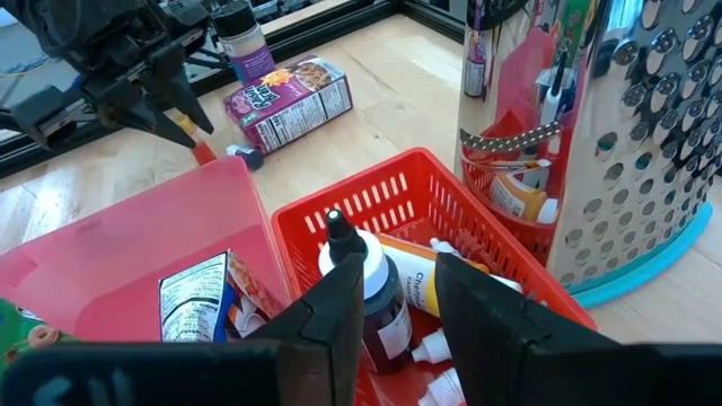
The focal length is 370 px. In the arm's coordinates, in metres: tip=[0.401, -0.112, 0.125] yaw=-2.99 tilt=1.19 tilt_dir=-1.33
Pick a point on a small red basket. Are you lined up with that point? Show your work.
Small red basket: pixel (404, 199)
Spot straight below the gripper: (429, 389)
Gap right in the picture ≈ -0.001 m
Gap up in the picture ≈ 0.121 m
Picture right, in the arm's axes = (cos(yaw), sin(yaw)) = (cos(-2.99), sin(-2.99)) = (-0.989, -0.151)
Picture up, in the arm's axes = (-sin(yaw), cos(yaw)) = (0.151, -0.989)
Move = gap right * picture right + gap up * picture up = -0.001 * (-0.989, -0.151) + 0.121 * (0.151, -0.989) = (0.019, -0.120) m
Goal = tip + move = (0.401, -0.112) + (0.019, -0.120) = (0.420, -0.232) m
Length of the move = sqrt(0.019^2 + (-0.120)^2) = 0.121 m
Lined up (within 0.02 m)? 0.121 >= 0.02, so no
